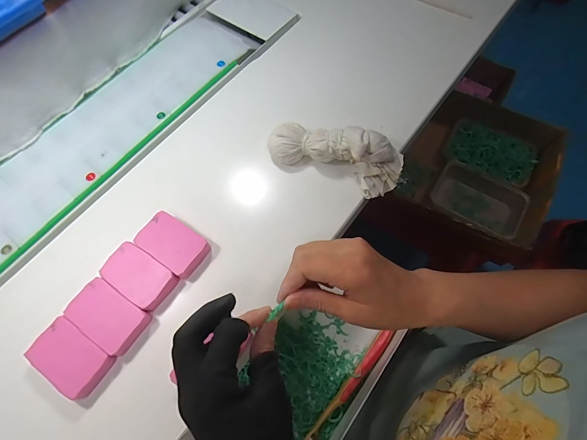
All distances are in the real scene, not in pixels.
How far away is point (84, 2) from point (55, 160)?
194mm

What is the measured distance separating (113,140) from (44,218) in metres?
0.121

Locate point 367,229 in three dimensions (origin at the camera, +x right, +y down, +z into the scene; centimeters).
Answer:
(17.3, 2.2, 76.3)

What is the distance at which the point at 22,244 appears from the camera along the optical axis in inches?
14.74

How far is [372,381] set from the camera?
0.400 meters

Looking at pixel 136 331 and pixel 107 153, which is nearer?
pixel 136 331

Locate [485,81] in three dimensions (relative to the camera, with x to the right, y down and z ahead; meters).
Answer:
(0.736, -0.530, 1.244)

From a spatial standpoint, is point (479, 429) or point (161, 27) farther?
point (161, 27)

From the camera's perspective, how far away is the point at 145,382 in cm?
31.6

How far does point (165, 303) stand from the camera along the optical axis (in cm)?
34.7

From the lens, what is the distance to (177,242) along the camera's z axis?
0.351 meters

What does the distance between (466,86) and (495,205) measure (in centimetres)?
88.4

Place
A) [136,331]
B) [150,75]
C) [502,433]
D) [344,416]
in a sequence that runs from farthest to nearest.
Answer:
[150,75] > [344,416] > [136,331] > [502,433]

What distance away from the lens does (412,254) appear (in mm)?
757

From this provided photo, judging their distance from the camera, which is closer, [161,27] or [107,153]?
[107,153]

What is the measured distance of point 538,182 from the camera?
645 mm

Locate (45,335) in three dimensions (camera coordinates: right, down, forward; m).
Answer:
(-0.238, 0.111, 0.324)

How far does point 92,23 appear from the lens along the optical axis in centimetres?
41.9

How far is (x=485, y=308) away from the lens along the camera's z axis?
10.95 inches

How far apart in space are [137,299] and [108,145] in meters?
0.209

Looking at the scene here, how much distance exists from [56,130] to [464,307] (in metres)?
0.517

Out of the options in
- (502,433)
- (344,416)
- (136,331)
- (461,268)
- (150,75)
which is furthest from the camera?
(461,268)

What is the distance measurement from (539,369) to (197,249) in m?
0.301
